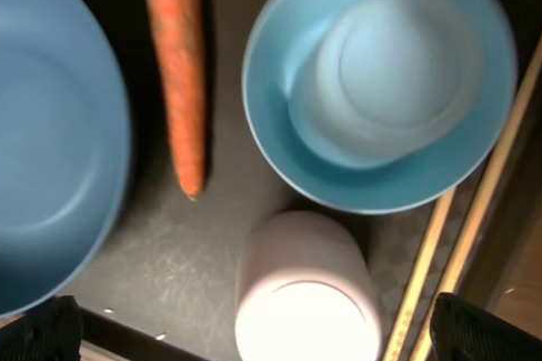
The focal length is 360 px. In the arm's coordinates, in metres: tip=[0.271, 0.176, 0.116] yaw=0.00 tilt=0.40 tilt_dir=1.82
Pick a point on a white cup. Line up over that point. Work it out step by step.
White cup: at (309, 329)
Spot straight below the gripper: (259, 277)
Offset right in the image: about 0.019 m
Offset up in the image: about -0.018 m
Image right, in the arm's axes = (cos(yaw), sin(yaw)) = (cos(0.00), sin(0.00)) = (1.000, 0.000)
Image up, in the arm's axes = (-sin(yaw), cos(yaw)) = (0.000, 1.000)
Move = offset right * image right + offset up * image up = 0.019 * (1.000, 0.000) + (-0.018) * (0.000, 1.000) = (0.019, -0.018) m
Goal = tip + move = (0.271, 0.176) + (0.019, -0.018) = (0.290, 0.158) m
Length of the move = sqrt(0.019^2 + (-0.018)^2) = 0.026 m
Lined up before the move (within 0.02 m)? 0.026 >= 0.02, so no
